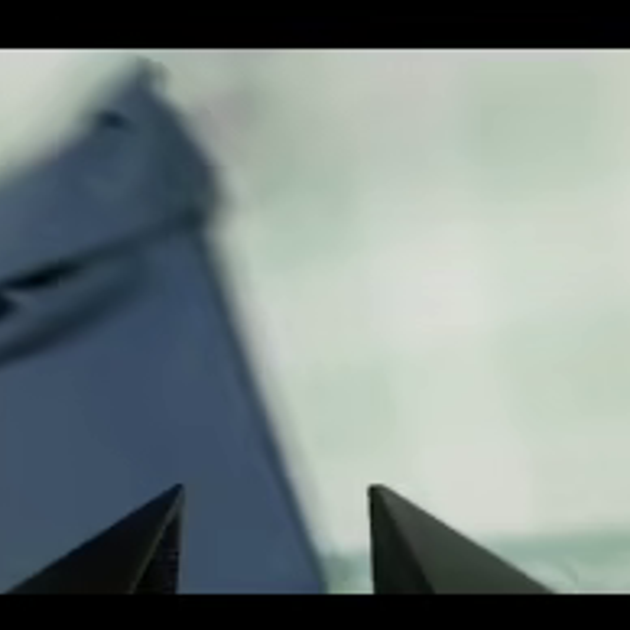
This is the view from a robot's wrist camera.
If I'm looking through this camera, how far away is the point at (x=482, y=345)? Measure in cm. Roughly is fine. 26 cm or so.
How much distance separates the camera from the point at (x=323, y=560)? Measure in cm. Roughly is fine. 32 cm.
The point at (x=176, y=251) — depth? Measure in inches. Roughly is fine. Close to 13 in.
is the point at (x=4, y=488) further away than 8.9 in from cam yes
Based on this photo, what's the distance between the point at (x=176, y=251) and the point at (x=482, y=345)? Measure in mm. 134 mm
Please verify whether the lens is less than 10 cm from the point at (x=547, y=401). no
